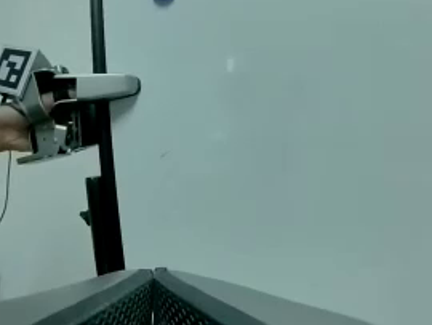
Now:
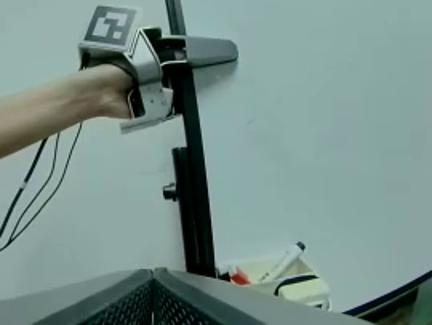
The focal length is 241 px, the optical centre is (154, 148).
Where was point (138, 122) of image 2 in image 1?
moved
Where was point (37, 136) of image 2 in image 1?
moved
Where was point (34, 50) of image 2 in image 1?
[85, 48]
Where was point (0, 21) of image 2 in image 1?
[51, 18]
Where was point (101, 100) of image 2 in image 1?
moved
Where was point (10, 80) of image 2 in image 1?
hidden
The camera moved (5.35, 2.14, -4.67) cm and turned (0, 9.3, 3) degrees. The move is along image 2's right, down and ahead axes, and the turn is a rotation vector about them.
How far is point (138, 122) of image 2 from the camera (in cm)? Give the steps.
Same point in image 1: it moved, so can't triangulate
Depth ≈ 26.8 cm
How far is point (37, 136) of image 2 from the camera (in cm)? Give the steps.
Same point in image 1: it moved, so can't triangulate
Depth ≈ 25.5 cm
